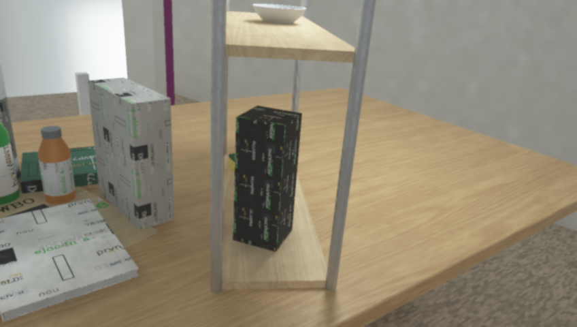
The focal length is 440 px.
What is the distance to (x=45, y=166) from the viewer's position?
731 millimetres

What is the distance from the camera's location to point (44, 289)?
539 millimetres

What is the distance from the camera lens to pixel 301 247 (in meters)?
0.666

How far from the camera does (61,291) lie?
53.9 cm

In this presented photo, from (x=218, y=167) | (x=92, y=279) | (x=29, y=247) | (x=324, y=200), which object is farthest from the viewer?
(x=324, y=200)

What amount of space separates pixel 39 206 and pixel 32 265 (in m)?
0.196

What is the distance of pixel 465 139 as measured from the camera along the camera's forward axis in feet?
4.096

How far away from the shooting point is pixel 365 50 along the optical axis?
47.4cm

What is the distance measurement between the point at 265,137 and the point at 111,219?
318 millimetres

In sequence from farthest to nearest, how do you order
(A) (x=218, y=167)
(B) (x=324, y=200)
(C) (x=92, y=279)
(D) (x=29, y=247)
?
(B) (x=324, y=200) > (D) (x=29, y=247) > (C) (x=92, y=279) > (A) (x=218, y=167)

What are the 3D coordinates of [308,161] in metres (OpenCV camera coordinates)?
(0.046, -0.005, 1.020)

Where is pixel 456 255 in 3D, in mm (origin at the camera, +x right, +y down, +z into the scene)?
(267, 145, 700)

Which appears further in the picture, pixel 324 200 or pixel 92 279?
pixel 324 200

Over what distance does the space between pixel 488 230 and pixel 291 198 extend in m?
0.370

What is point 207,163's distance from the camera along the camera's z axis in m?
0.968

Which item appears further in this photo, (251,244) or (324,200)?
(324,200)

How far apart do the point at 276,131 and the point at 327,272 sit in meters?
0.200

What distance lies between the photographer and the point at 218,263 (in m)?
0.559

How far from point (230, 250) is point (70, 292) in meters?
0.212

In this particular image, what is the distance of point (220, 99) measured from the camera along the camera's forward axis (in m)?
0.477

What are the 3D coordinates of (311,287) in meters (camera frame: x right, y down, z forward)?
(0.032, 0.167, 0.599)

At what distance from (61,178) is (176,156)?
28.1cm

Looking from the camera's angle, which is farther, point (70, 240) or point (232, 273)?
point (70, 240)
